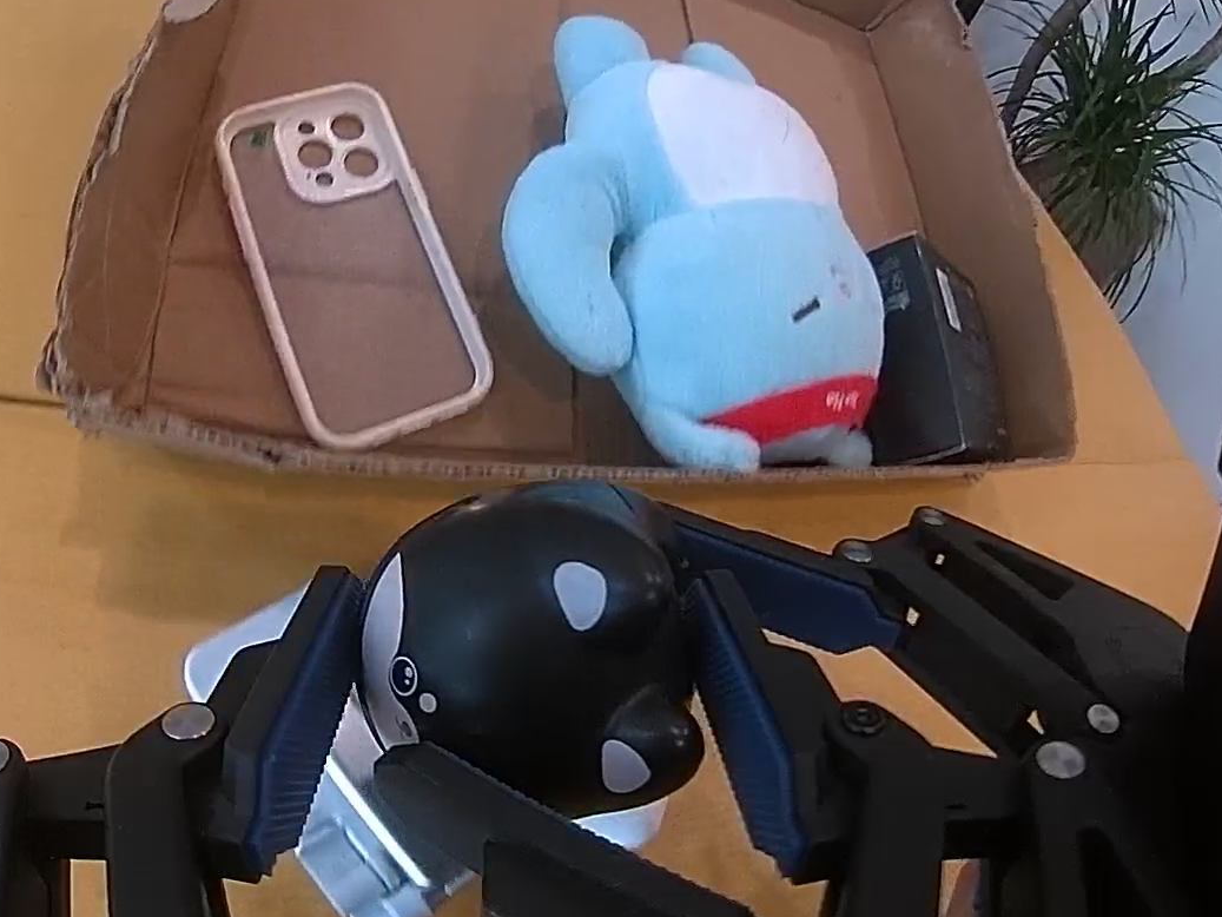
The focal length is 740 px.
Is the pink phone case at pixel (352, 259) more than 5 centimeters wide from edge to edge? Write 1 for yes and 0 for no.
1
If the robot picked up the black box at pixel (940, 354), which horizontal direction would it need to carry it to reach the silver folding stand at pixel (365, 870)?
left
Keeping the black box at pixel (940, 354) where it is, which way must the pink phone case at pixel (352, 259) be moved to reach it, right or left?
right
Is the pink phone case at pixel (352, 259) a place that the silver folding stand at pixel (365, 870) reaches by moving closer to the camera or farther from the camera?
farther
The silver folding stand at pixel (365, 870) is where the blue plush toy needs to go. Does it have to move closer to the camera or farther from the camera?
closer
